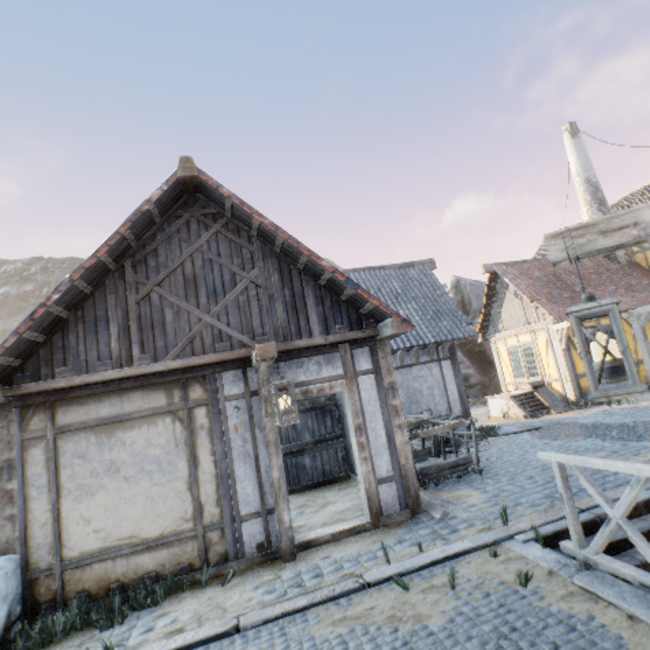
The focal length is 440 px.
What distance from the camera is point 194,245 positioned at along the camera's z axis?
7.07 metres

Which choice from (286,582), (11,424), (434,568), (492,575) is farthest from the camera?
(11,424)

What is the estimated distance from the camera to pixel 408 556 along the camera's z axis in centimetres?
581

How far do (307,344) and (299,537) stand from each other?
297cm

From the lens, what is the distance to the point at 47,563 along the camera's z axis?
20.7 feet

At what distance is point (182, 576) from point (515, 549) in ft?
14.8

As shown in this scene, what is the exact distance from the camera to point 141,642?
205 inches

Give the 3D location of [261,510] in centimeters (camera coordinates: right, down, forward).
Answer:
(-93, 276, 687)

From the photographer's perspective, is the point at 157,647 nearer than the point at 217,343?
Yes

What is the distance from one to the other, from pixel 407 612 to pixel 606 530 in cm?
209

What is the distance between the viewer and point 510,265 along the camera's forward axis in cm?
1727

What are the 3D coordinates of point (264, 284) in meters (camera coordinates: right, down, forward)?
(-0.97, -0.67, 7.17)

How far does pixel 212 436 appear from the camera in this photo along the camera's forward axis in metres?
6.94

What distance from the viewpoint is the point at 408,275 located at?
1520 centimetres

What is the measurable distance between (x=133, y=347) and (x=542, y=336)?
13.9 meters

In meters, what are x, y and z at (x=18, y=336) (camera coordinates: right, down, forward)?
(-3.84, 0.12, 5.85)

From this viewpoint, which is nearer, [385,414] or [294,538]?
[294,538]

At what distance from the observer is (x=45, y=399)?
21.6 ft

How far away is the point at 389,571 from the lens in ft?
17.6

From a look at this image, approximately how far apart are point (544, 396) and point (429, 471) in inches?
339

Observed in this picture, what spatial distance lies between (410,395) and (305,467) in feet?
13.1

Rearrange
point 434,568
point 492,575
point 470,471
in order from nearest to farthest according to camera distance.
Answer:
point 492,575 → point 434,568 → point 470,471

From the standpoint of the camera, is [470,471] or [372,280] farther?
[372,280]
